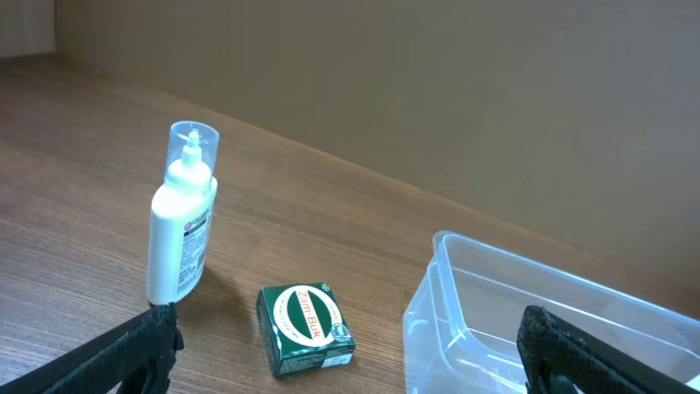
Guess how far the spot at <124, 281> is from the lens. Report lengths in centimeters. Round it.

28 centimeters.

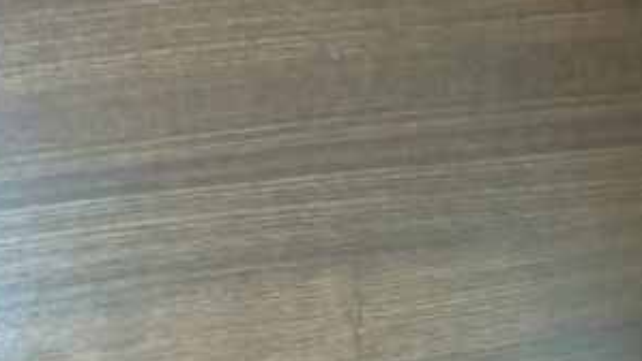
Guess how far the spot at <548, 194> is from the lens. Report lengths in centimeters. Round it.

34 centimeters.

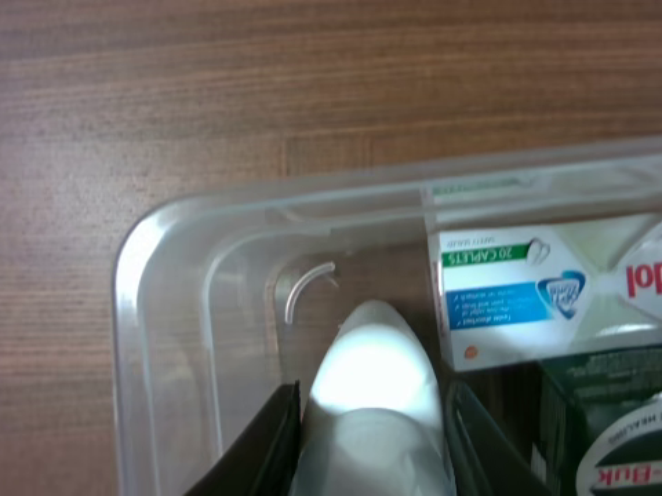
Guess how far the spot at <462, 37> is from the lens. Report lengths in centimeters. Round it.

20 centimeters.

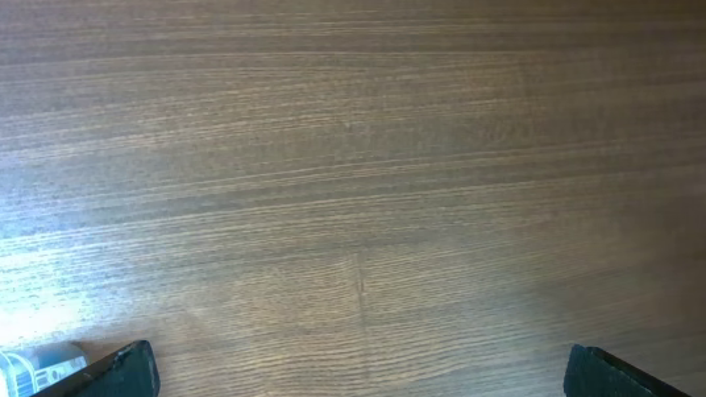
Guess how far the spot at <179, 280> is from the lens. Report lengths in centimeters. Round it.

32 centimeters.

